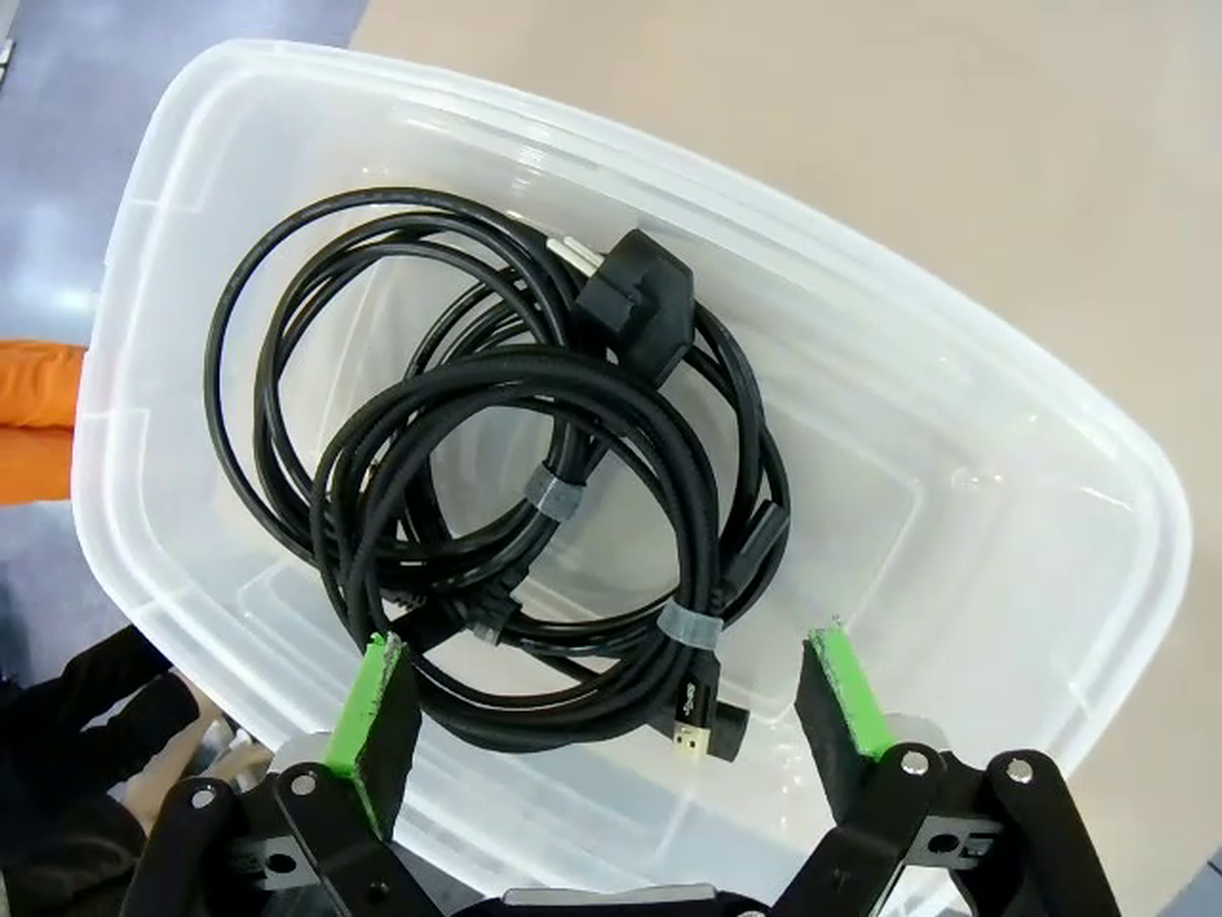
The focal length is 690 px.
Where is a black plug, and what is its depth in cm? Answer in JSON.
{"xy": [634, 310], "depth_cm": 20.4}
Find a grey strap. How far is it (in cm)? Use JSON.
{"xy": [684, 625], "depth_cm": 21.3}
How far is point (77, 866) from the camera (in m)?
0.849
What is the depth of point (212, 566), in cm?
25.3
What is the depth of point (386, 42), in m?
0.264
